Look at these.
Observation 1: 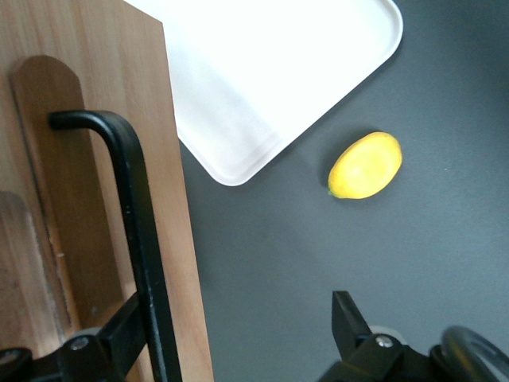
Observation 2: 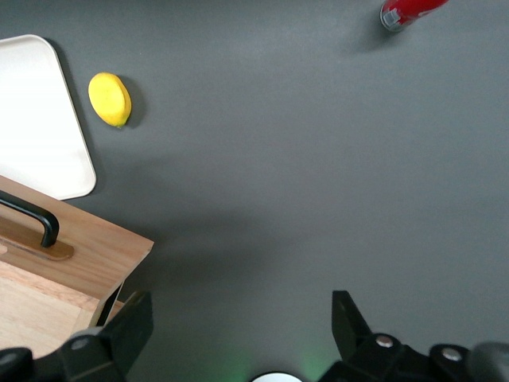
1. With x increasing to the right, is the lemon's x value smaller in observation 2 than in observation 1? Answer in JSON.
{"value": "yes"}
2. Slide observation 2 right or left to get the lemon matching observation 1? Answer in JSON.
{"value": "right"}
